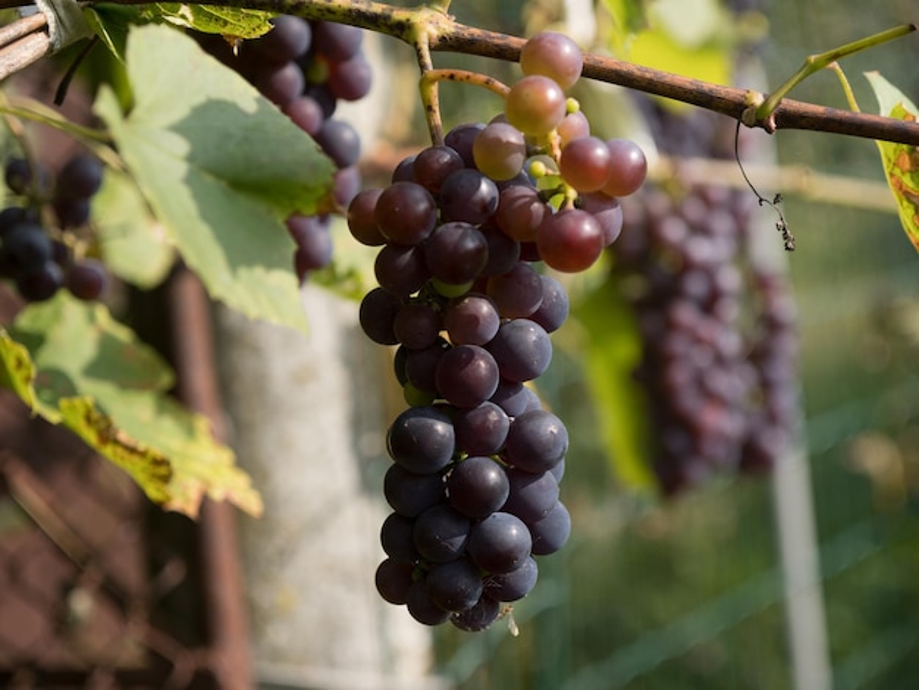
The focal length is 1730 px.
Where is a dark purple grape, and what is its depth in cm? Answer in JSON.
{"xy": [422, 439], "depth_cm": 42.5}
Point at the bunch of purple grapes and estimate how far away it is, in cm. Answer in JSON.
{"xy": [485, 338], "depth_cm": 42.9}
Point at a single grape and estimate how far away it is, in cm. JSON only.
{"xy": [521, 350], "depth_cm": 43.5}
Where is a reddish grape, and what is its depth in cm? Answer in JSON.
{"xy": [570, 241], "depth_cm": 42.5}
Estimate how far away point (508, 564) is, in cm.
42.8
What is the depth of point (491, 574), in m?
0.436
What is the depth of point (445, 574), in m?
0.428
